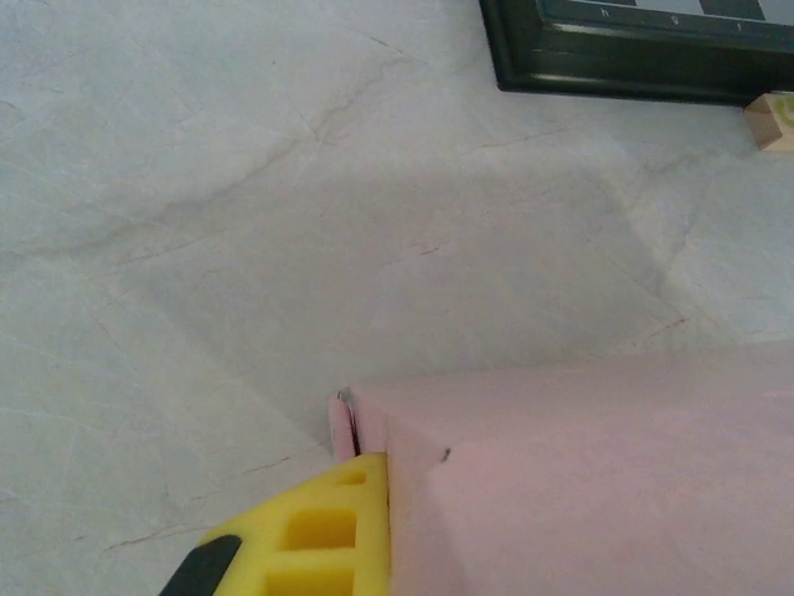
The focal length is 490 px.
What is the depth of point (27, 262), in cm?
17.4
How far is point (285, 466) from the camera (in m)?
0.172
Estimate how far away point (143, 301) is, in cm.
17.9
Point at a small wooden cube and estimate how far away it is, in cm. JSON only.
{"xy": [771, 114], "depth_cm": 27.1}
